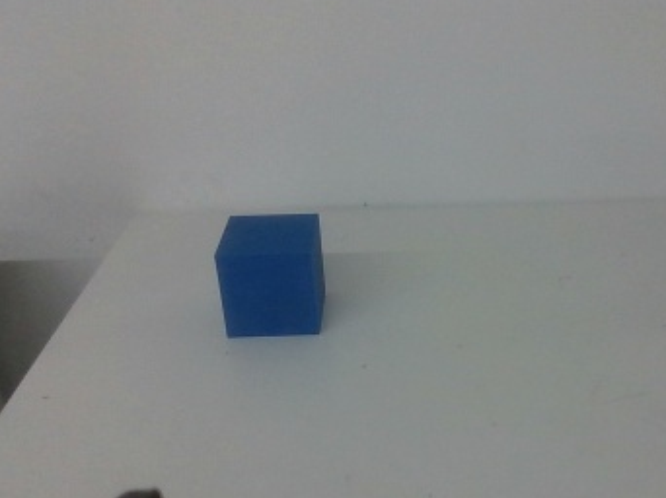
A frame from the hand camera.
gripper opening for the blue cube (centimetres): 5.5
